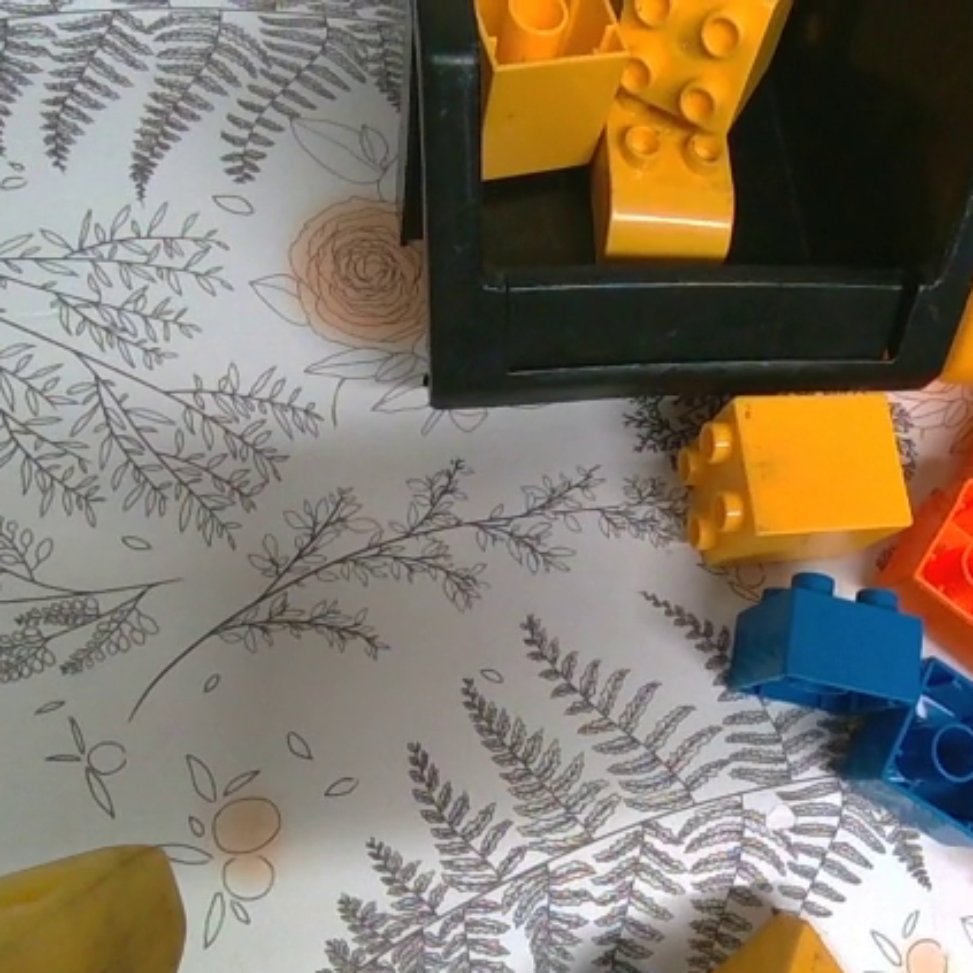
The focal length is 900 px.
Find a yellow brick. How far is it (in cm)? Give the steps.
Pixel: (661, 173)
Opposite edges: (594, 177), (730, 177)
Size in the image = 730 - 594 = 136 px
Actual size ≈ 3.3 cm
Depth = focal length × actual size / size in the image = 900 × 3.3 / 136 = 21.8 cm
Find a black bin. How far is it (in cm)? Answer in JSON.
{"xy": [877, 139], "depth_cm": 20.9}
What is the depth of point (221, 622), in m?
0.188
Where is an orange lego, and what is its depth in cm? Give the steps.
Pixel: (794, 477)
Opposite edges: (688, 486), (901, 466)
Size in the image = √((901 - 688)² + (486 - 466)²) = 214 px
Actual size ≈ 4.9 cm
Depth = focal length × actual size / size in the image = 900 × 4.9 / 214 = 20.6 cm
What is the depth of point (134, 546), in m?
0.188
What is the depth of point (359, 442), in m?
0.205
